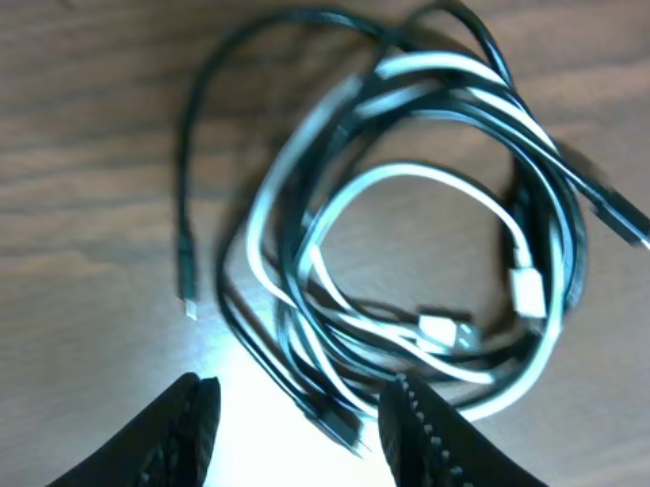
Can you estimate how far the black plug @ (633, 225) is from the coil @ (406, 230), in cm? Just the number.
8.6
Estimate the camera's range to the coil @ (406, 230). Use cm. Just the number.
18.0
What is the distance between the camera and the surface at (207, 158), in cm? Just the number.
16.1
depth of the black plug @ (633, 225)
Use cm. Just the number.
17.5
